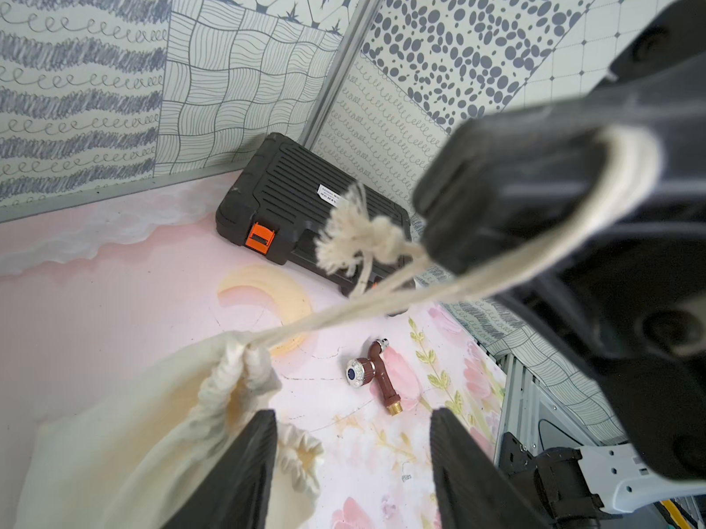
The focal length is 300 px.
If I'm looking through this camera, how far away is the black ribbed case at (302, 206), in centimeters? about 53 centimeters
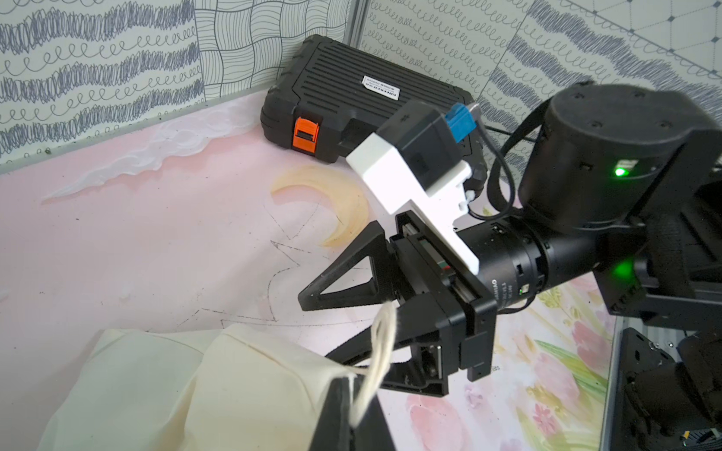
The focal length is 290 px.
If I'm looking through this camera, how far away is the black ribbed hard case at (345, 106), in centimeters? about 47 centimeters
